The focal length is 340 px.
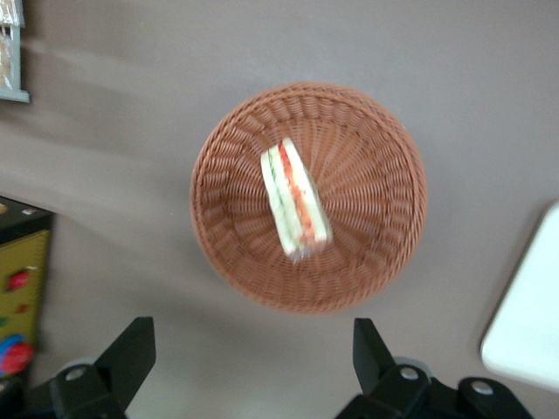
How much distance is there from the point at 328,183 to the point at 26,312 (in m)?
0.49

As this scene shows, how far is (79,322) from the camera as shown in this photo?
544 mm

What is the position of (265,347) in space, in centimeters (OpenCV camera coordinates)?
(-2.6, 21.1, 53.3)

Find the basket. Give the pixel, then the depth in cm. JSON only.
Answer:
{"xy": [376, 156], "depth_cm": 44.3}

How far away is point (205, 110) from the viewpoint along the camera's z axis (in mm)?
459

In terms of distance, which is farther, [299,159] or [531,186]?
[531,186]

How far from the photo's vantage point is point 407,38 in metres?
0.42

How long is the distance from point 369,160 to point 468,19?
0.21 meters

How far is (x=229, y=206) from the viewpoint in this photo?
47.4 centimetres

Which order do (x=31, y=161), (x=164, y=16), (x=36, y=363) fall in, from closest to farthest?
(x=164, y=16) → (x=31, y=161) → (x=36, y=363)

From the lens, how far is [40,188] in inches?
19.60

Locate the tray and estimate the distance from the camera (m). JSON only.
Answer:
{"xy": [528, 314], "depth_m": 0.493}

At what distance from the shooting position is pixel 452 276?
489mm

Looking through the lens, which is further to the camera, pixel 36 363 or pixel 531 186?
pixel 36 363

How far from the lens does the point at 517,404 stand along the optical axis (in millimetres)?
90

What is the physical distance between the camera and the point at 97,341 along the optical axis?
21.63 inches

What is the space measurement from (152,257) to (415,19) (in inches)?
19.06

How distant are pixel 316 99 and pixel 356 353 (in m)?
0.33

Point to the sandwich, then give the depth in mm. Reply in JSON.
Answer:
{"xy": [294, 200], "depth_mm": 380}

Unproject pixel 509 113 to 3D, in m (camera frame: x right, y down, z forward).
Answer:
(0.296, -0.130, 0.437)
